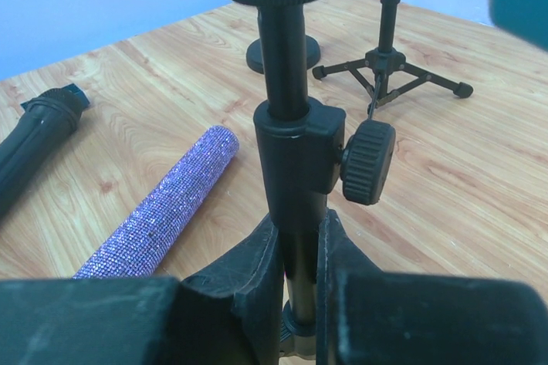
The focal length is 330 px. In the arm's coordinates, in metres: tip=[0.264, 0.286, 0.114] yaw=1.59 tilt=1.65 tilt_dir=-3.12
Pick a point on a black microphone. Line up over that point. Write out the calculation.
Black microphone: at (46, 126)
Where the gripper would land: (313, 317)
Error right in the picture ≈ -0.286 m
Error up in the picture ≈ 0.193 m
Picture right, in the arm's axes = (cos(yaw), sin(yaw)) = (cos(1.59), sin(1.59)) = (-0.019, 1.000)
Picture up, in the arm's axes = (-sin(yaw), cos(yaw)) = (-1.000, -0.019)
Move = error right × picture right + error up × picture up = -0.286 × (-0.019, 1.000) + 0.193 × (-1.000, -0.019) = (-0.188, -0.290) m
Goal = tip + move = (0.264, 0.286) + (-0.188, -0.290) = (0.076, -0.004) m
Length of the move = √((-0.188)² + (-0.290)²) = 0.346 m
Lined up before moving (within 0.02 m)? 0.346 ≥ 0.02, so no
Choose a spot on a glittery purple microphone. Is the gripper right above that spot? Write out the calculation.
Glittery purple microphone: at (130, 255)
Where the gripper would land: (313, 317)
Error right in the picture ≈ -0.125 m
Error up in the picture ≈ 0.029 m
Picture right, in the arm's axes = (cos(yaw), sin(yaw)) = (cos(1.59), sin(1.59)) = (-0.019, 1.000)
Picture up, in the arm's axes = (-sin(yaw), cos(yaw)) = (-1.000, -0.019)
Move = error right × picture right + error up × picture up = -0.125 × (-0.019, 1.000) + 0.029 × (-1.000, -0.019) = (-0.027, -0.126) m
Goal = tip + move = (0.264, 0.286) + (-0.027, -0.126) = (0.237, 0.160) m
Length of the move = √((-0.027)² + (-0.126)²) = 0.129 m
Lined up (within 0.02 m)? 0.129 ≥ 0.02, so no
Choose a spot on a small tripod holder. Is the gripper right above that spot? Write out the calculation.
Small tripod holder: at (384, 60)
Where the gripper would land: (313, 317)
Error right in the picture ≈ 0.075 m
Error up in the picture ≈ 0.231 m
Picture right, in the arm's axes = (cos(yaw), sin(yaw)) = (cos(1.59), sin(1.59)) = (-0.019, 1.000)
Picture up, in the arm's axes = (-sin(yaw), cos(yaw)) = (-1.000, -0.019)
Move = error right × picture right + error up × picture up = 0.075 × (-0.019, 1.000) + 0.231 × (-1.000, -0.019) = (-0.232, 0.071) m
Goal = tip + move = (0.264, 0.286) + (-0.232, 0.071) = (0.032, 0.357) m
Length of the move = √((-0.232)² + 0.071²) = 0.243 m
Lined up (within 0.02 m)? 0.243 ≥ 0.02, so no
